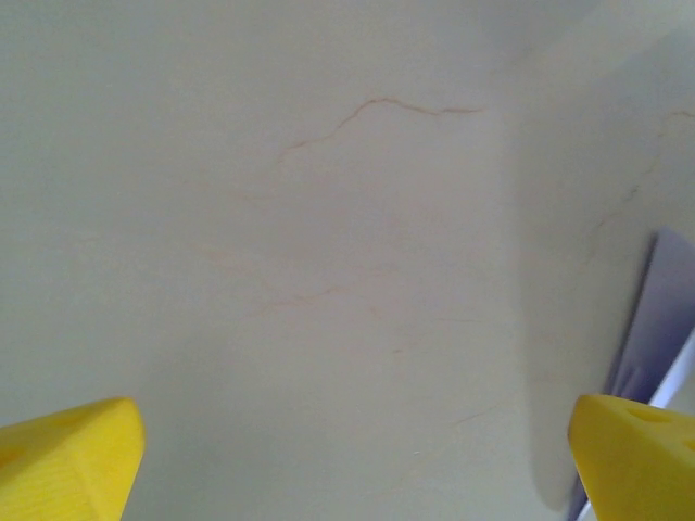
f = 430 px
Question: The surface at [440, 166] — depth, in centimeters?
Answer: 23.0

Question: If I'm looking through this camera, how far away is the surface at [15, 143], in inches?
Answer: 6.5

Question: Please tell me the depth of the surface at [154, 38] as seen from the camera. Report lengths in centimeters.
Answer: 19.3

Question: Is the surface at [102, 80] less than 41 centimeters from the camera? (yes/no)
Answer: yes

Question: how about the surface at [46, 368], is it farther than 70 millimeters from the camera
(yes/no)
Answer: yes

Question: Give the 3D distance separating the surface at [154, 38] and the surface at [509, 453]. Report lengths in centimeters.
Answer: 25.7

